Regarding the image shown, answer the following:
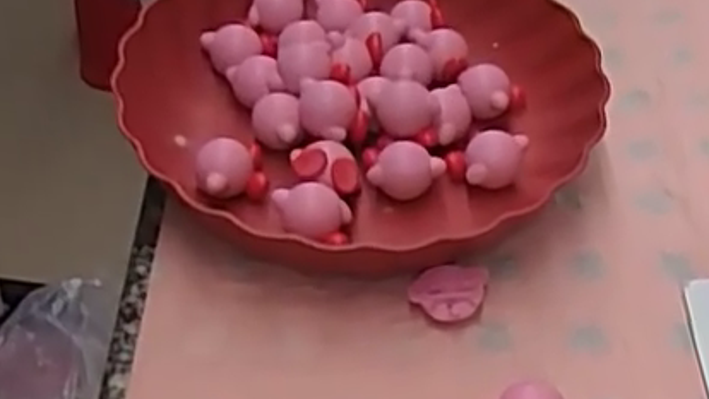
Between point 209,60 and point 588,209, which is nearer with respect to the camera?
point 588,209

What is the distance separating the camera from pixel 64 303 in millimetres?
1132

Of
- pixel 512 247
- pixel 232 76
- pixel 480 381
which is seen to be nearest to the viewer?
pixel 480 381

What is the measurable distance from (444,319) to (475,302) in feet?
0.05

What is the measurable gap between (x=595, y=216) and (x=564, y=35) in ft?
0.35

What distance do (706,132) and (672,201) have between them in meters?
0.06

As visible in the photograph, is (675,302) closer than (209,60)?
Yes

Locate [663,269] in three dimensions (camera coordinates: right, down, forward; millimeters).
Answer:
(149, 34, 475)

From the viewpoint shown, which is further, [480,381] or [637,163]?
[637,163]

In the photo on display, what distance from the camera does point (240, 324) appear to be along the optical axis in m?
0.46

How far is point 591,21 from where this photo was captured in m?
0.61

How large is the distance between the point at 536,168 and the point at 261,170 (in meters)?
0.14

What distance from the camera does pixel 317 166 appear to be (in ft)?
1.61

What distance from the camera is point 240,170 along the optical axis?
1.663 feet

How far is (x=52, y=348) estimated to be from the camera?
3.661 ft

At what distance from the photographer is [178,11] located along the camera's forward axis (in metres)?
0.55

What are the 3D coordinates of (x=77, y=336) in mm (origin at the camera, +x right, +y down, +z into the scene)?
(-310, 154, 1130)

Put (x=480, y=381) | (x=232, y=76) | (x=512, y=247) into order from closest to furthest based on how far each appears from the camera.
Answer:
(x=480, y=381), (x=512, y=247), (x=232, y=76)

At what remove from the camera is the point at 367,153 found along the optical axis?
19.78 inches

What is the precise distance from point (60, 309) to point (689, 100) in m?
0.79

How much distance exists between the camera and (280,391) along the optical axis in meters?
0.42

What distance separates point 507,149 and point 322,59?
11.1 centimetres

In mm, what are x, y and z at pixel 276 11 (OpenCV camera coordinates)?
(-45, -109, 584)
